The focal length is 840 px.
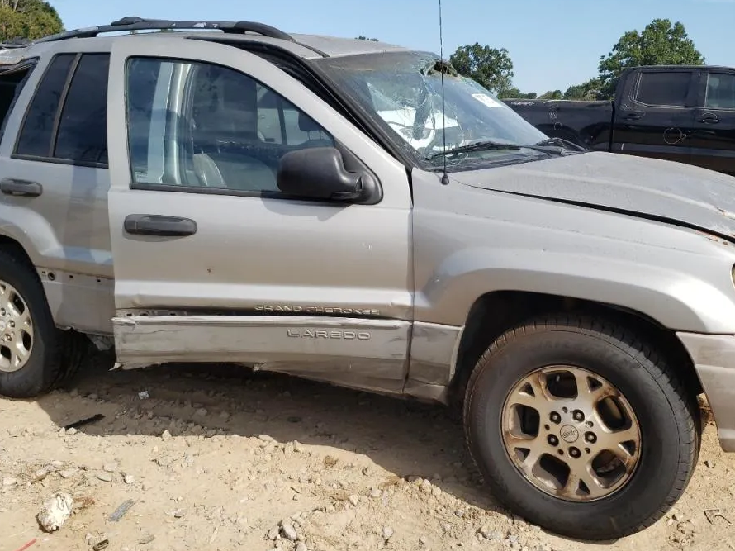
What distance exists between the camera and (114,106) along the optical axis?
3.82 metres

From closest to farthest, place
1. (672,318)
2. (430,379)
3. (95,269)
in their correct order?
(672,318) < (430,379) < (95,269)

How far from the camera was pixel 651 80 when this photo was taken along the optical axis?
10.9 metres

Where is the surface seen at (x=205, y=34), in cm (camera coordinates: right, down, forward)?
(-74, -111, 386)

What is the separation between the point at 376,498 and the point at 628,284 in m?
1.39

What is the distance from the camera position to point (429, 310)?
326 cm

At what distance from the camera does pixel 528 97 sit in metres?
12.3

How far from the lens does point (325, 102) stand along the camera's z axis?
347cm

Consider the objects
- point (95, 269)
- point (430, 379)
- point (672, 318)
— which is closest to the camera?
point (672, 318)

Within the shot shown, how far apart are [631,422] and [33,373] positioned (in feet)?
10.3

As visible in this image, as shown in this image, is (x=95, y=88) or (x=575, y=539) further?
(x=95, y=88)

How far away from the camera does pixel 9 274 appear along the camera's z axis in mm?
4429

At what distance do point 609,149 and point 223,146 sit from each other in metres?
8.34

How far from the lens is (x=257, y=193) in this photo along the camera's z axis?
3.50 meters

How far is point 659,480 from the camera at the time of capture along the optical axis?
292 cm

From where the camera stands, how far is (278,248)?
3436 millimetres

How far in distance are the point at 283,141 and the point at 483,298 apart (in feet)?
3.53

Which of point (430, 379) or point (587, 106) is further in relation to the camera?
point (587, 106)

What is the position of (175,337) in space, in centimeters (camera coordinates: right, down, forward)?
(-84, 27, 367)

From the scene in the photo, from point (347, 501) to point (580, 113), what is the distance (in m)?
8.74

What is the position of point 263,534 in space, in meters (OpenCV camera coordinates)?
(-0.41, 1.01, 3.27)

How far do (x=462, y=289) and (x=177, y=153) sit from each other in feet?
4.71

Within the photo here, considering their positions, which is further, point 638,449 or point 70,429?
point 70,429
